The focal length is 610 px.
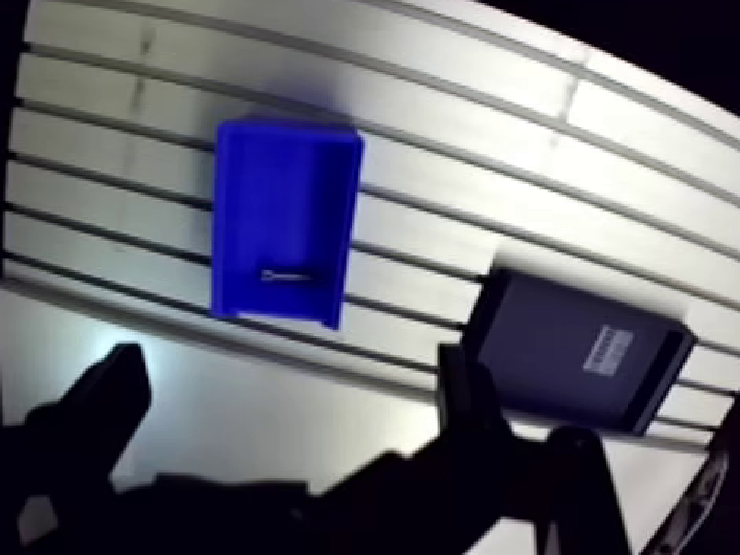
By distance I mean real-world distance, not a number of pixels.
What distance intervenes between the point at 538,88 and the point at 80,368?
0.502 m

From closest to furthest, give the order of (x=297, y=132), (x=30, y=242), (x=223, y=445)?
(x=297, y=132) → (x=30, y=242) → (x=223, y=445)

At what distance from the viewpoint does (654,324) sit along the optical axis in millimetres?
539

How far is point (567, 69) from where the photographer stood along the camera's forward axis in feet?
1.505

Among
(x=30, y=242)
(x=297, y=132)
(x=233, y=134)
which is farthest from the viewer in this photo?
(x=30, y=242)

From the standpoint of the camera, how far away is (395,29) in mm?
444

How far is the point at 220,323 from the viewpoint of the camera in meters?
0.543

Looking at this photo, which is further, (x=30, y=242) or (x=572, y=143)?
(x=30, y=242)

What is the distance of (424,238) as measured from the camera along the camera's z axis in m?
0.511

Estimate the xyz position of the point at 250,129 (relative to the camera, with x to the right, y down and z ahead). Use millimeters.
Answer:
(-84, -103, 406)

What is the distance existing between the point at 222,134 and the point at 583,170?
0.296 meters

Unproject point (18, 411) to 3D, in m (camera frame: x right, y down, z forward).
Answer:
(-0.392, 0.145, 0.574)

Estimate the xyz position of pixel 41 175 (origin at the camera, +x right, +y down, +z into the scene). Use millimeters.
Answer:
(-299, -93, 485)

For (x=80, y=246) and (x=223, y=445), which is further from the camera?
(x=223, y=445)

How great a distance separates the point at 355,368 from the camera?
564 mm

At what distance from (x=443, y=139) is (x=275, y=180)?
14.1 centimetres

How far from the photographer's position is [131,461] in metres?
0.596

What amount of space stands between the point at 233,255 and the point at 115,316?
137 millimetres

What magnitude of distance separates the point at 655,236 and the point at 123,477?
23.84 inches

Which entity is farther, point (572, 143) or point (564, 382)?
point (564, 382)

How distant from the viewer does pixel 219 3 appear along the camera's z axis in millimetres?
433

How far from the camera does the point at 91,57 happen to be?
1.479ft

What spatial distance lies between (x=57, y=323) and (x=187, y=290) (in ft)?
0.470
